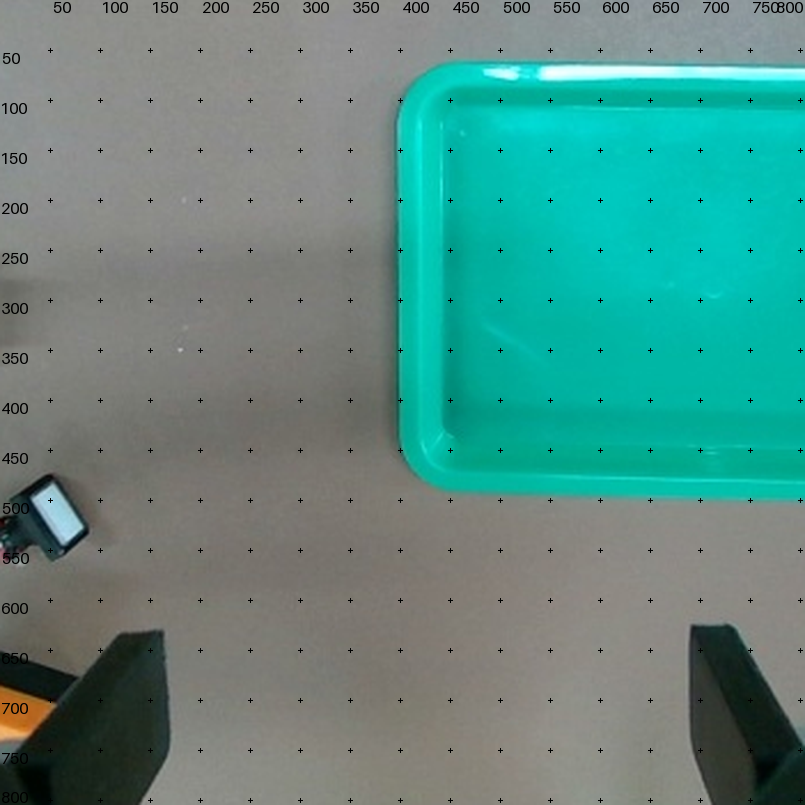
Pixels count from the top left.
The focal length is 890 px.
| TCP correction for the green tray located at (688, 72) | 130 millimetres to the right; 161 millimetres up. |
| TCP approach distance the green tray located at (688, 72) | 366 millimetres. |
